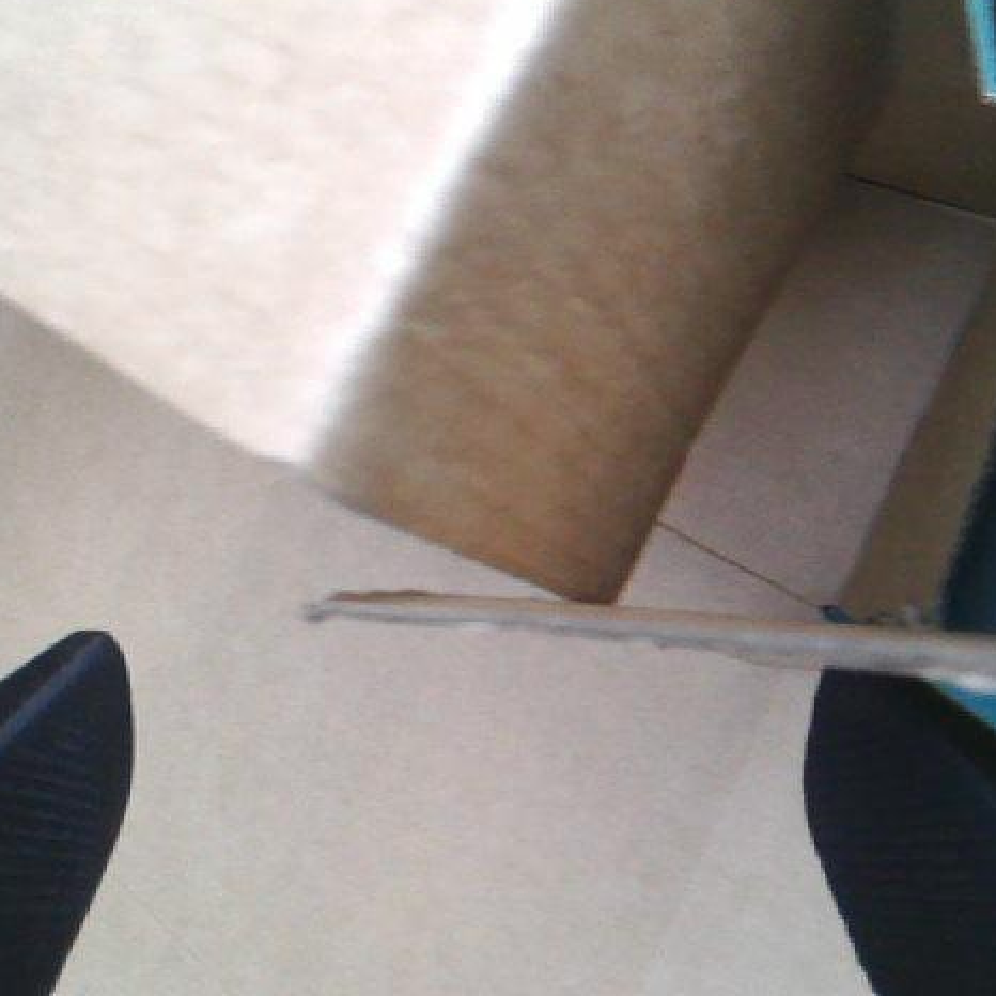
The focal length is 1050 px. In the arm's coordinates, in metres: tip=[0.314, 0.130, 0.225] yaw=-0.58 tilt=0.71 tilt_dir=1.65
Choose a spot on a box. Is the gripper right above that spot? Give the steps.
Box: pixel (208, 163)
Going straight down, the gripper lands at: (752, 674)
Offset right in the image ≈ -0.005 m
Offset up in the image ≈ 0.049 m
Image right, in the arm's axes = (cos(yaw), sin(yaw)) = (cos(-0.58), sin(-0.58)) = (0.836, -0.548)
Image up, in the arm's axes = (-sin(yaw), cos(yaw)) = (0.548, 0.836)
Move = offset right · image right + offset up · image up = -0.005 · (0.836, -0.548) + 0.049 · (0.548, 0.836) = (0.023, 0.044) m
Goal = tip + move = (0.314, 0.130) + (0.023, 0.044) = (0.337, 0.174) m
Distance to move = √(0.023² + 0.044²) = 0.050 m
Lined up (within 0.02 m)? 0.050 ≥ 0.02, so no
